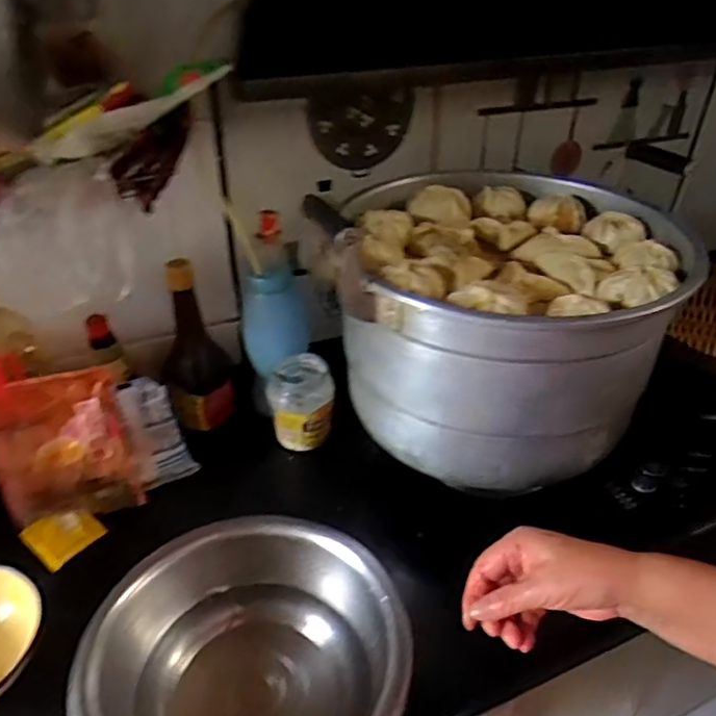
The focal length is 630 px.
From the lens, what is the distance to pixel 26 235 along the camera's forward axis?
2.003 ft

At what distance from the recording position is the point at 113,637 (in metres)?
0.550

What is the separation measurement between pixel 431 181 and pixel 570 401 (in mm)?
378

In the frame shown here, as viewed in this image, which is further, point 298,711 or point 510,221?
point 510,221

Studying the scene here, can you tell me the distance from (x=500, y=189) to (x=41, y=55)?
567 millimetres

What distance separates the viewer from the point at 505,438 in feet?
2.189

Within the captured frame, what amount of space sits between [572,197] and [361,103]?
0.318 metres

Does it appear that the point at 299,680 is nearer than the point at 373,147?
Yes

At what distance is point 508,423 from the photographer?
0.654 meters

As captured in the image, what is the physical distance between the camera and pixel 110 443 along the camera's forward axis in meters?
0.794

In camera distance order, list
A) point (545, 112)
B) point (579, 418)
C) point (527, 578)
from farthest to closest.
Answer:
1. point (545, 112)
2. point (579, 418)
3. point (527, 578)

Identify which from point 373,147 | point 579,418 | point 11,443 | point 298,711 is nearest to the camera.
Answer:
point 298,711

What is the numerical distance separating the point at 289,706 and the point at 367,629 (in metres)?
0.103

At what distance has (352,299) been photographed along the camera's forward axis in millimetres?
630

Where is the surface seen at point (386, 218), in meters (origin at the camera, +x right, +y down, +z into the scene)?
(0.036, -0.174, 0.779)

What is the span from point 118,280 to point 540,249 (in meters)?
0.483

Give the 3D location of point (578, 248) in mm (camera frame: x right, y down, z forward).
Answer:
(264, -132, 747)

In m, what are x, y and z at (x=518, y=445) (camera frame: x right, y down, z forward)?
(0.174, 0.095, 0.672)

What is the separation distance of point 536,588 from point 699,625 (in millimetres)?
114

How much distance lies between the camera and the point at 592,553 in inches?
18.19

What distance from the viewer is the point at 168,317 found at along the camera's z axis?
3.017ft

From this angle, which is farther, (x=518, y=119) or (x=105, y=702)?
(x=518, y=119)

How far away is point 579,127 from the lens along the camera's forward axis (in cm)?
107.4
